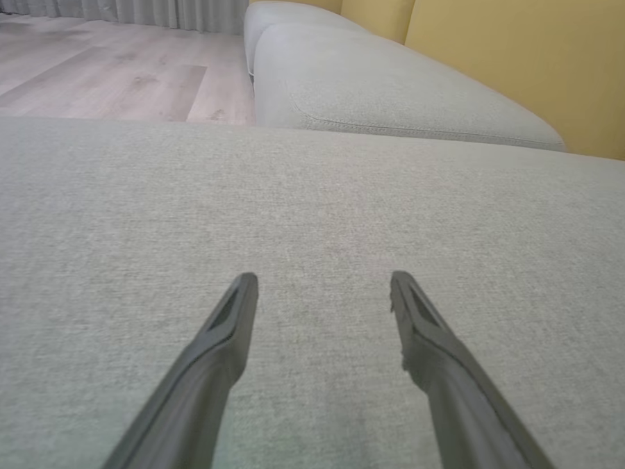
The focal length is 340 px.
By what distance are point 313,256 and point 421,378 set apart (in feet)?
0.330

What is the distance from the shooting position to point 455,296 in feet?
0.539

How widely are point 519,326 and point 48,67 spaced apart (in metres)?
2.228

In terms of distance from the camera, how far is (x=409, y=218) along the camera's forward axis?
0.213 m

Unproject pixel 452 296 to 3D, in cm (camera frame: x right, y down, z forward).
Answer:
(6.9, 3.0, 16.4)

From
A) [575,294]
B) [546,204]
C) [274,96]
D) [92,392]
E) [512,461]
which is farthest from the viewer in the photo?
[274,96]

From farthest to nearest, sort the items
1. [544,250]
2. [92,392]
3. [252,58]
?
[252,58]
[544,250]
[92,392]

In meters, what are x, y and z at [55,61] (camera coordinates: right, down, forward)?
(-1.313, -0.887, 1.776)

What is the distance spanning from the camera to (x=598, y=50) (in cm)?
63.0

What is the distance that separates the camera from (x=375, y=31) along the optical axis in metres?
1.717

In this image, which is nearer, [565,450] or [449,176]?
[565,450]

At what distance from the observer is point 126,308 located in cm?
13.9

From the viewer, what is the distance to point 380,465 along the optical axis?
105 mm

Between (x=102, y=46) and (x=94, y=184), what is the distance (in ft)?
8.271

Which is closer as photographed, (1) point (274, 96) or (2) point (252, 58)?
(1) point (274, 96)

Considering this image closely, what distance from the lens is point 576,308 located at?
167 mm

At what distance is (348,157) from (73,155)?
20.1cm

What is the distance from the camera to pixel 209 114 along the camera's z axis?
141.1cm

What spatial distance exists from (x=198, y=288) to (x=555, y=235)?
8.84 inches

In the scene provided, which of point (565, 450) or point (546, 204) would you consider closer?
point (565, 450)

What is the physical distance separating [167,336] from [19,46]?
8.724ft

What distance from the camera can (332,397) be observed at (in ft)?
0.390

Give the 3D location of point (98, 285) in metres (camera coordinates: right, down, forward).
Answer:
(-0.092, 0.022, 0.146)
